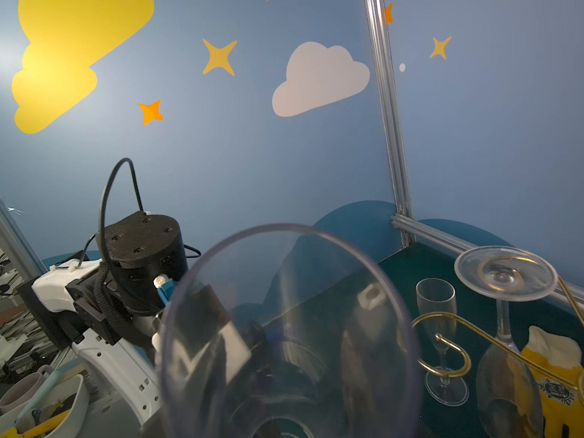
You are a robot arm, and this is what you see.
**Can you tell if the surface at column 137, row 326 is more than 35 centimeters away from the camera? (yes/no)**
No

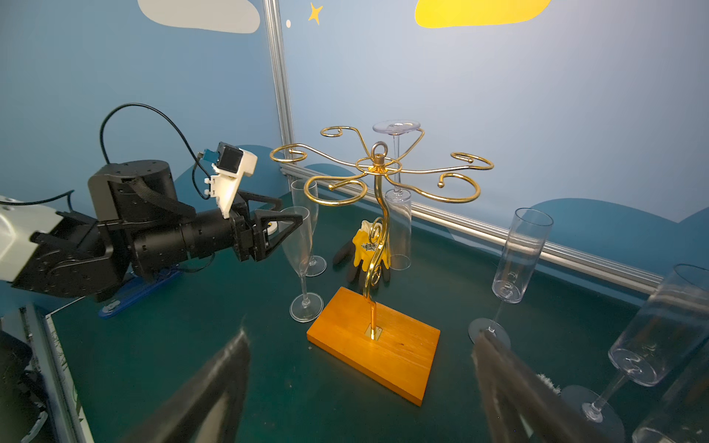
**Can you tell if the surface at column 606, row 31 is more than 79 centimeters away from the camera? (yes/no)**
No

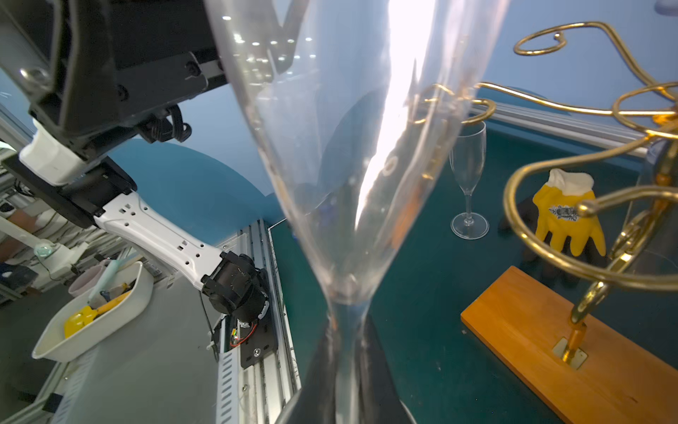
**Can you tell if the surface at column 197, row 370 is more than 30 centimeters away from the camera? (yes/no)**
Yes

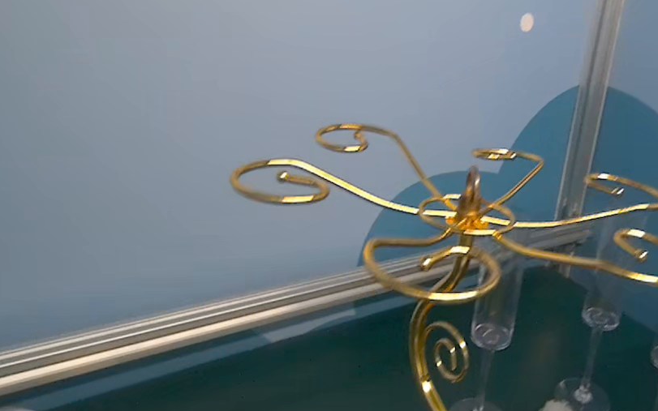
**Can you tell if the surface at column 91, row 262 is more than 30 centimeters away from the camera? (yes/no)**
Yes

